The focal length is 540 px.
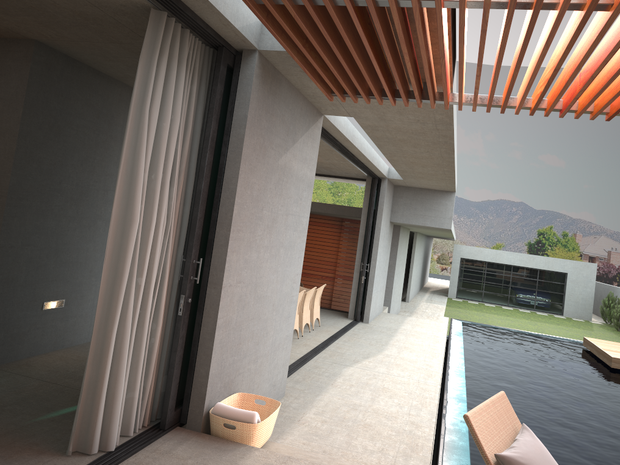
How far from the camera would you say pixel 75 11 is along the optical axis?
152 inches

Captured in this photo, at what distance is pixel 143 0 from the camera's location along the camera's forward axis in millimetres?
3460

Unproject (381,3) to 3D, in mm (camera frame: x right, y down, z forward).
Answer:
(362, -1162, 2661)

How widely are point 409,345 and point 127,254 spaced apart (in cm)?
766

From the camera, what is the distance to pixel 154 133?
3.67 meters

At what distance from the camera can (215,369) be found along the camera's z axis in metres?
4.30

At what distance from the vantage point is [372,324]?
12.1 meters

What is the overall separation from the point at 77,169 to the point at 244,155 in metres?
2.31

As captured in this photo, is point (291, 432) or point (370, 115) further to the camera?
point (370, 115)

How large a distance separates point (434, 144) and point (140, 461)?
524 cm

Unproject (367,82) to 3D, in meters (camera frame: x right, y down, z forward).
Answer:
(0.44, -1.13, 3.99)

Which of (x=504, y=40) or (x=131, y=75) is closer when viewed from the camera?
(x=504, y=40)

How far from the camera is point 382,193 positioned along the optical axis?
1214 centimetres

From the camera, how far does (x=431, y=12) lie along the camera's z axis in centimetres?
304

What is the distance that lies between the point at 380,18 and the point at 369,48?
40 cm

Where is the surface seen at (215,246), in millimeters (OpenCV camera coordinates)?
(-736, 109, 4208)

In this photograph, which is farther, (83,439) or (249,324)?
(249,324)

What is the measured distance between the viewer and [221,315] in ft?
14.0

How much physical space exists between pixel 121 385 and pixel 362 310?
918 cm

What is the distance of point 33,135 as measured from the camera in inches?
193

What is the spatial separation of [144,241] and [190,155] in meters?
0.82

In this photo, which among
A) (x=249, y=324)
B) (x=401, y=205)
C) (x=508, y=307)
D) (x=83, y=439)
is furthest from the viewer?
(x=508, y=307)

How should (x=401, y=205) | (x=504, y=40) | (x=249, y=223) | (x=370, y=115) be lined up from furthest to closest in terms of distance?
(x=401, y=205), (x=370, y=115), (x=249, y=223), (x=504, y=40)
